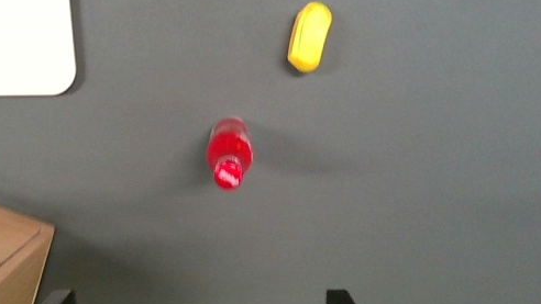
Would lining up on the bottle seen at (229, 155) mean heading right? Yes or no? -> Yes.
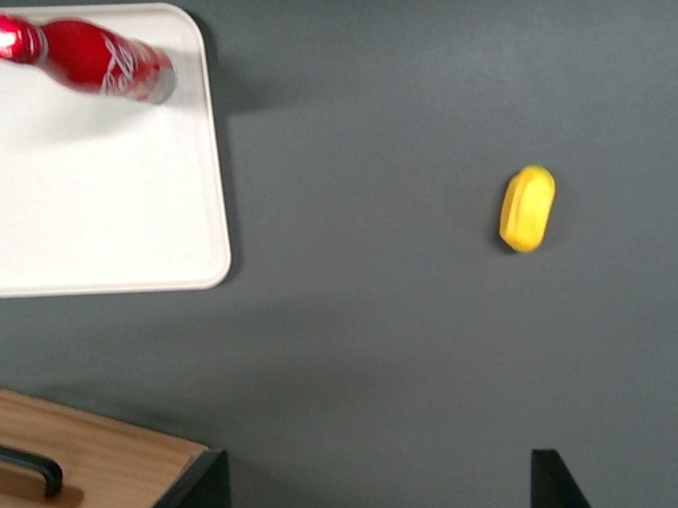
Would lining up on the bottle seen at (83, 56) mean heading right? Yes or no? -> No.
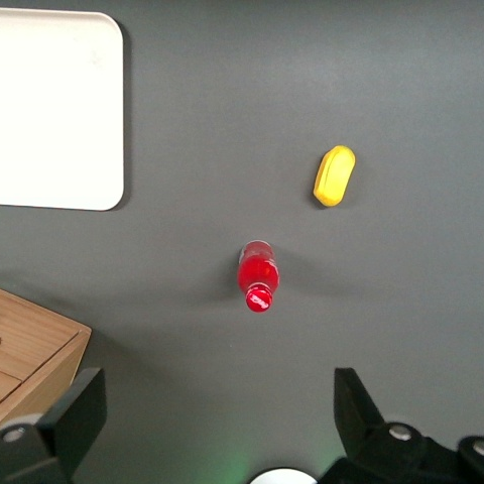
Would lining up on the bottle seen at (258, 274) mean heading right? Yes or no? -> Yes.
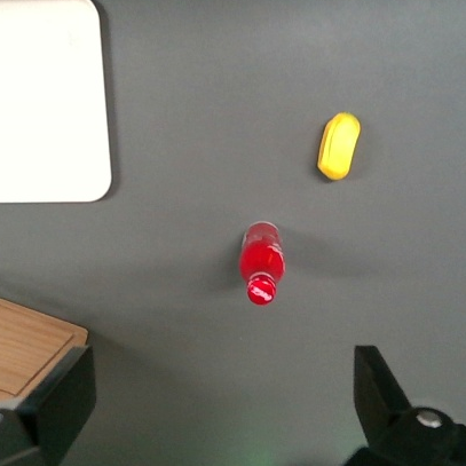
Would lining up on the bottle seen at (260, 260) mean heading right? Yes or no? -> Yes.
